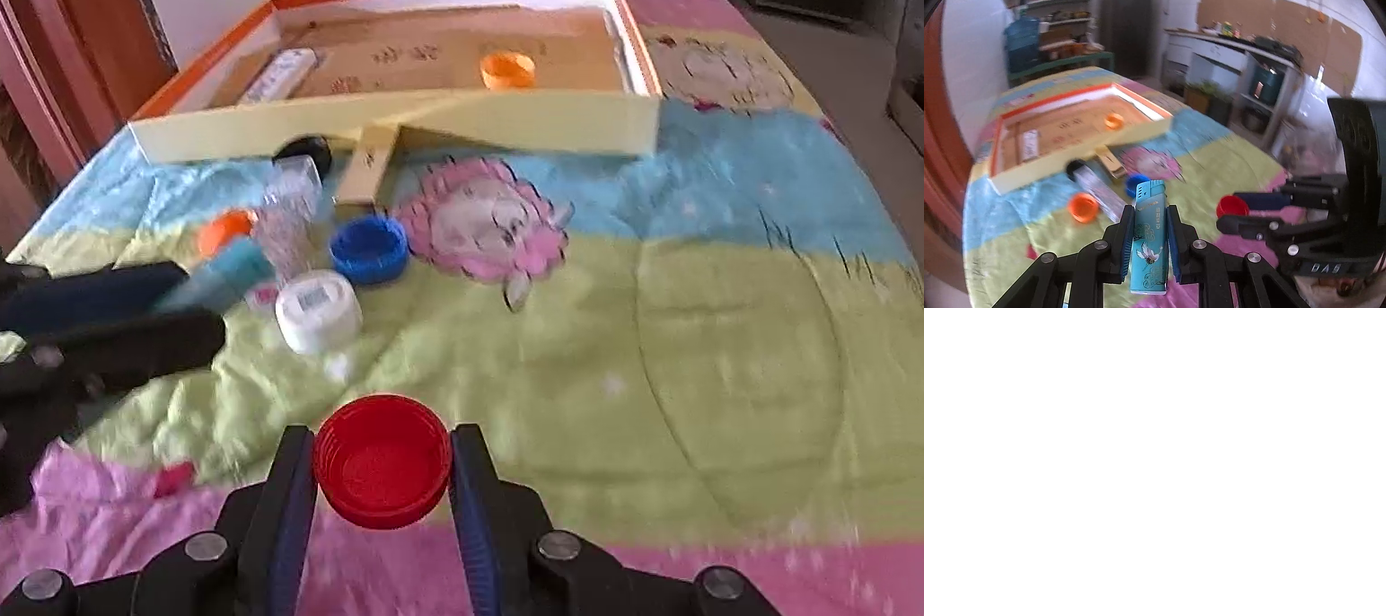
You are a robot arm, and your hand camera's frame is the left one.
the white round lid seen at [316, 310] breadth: 3.0 cm
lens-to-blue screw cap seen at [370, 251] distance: 22.6 cm
